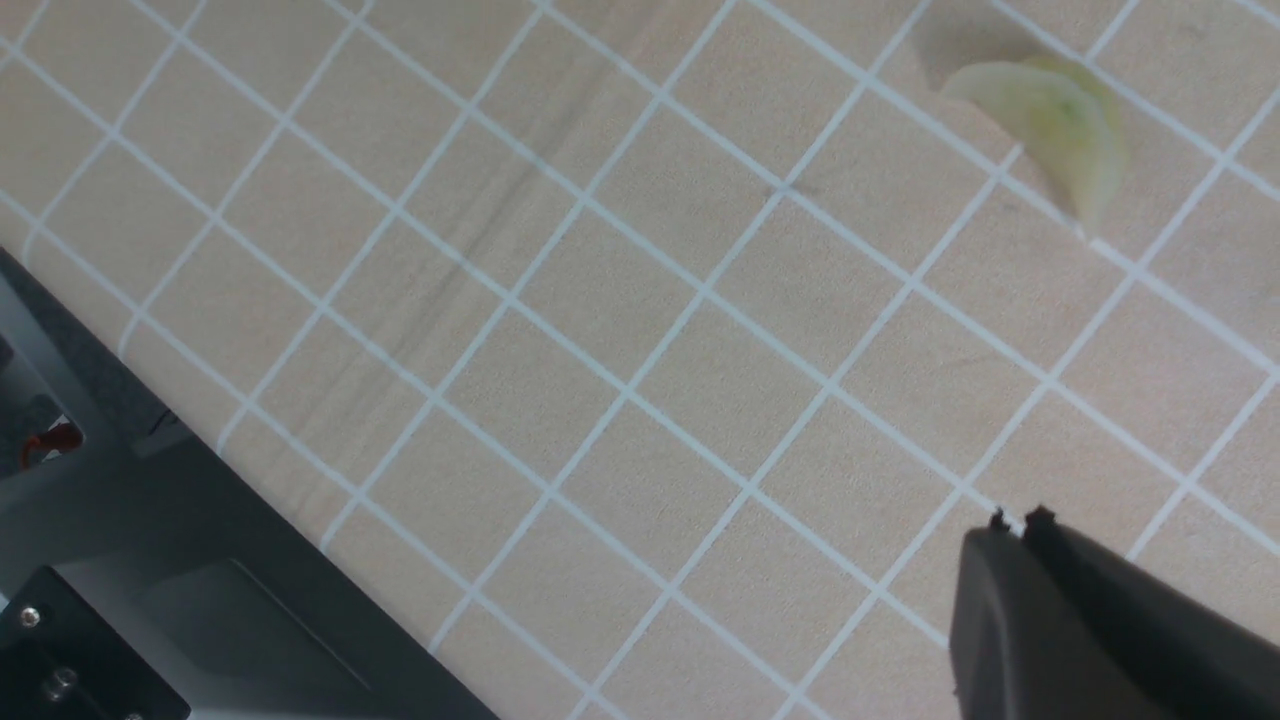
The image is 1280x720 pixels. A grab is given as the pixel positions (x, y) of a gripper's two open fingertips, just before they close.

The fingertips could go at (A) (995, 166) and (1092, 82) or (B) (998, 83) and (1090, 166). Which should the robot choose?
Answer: A

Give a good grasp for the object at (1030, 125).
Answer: [[979, 193], [1125, 73]]

